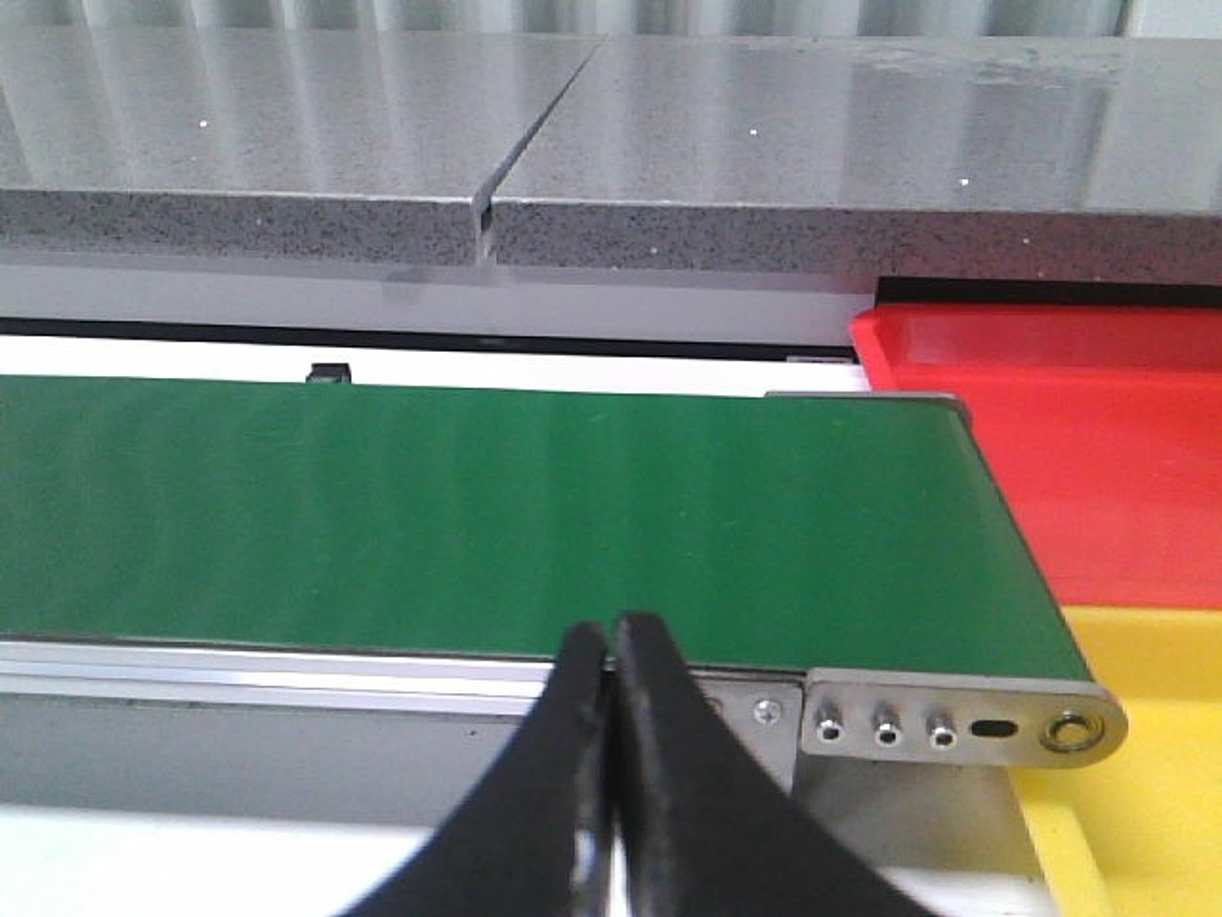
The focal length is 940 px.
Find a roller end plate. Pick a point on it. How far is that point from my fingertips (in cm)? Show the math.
Where the fingertips would meet: pixel (629, 694), depth ≈ 11.7 cm
Roller end plate: pixel (955, 713), depth ≈ 24.2 cm
Ahead = object depth − fingertip depth = 24.2 − 11.7 = 12.5 cm
Right of the fingertips ≈ 8.6 cm
Down from the fingertips ≈ 3.9 cm
Distance = √(ahead² + right² + down²) = √(12.5² + 8.6² + 3.9²) = 15.7 cm
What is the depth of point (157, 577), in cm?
28.1
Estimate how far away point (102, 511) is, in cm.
31.0
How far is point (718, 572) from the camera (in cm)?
28.0
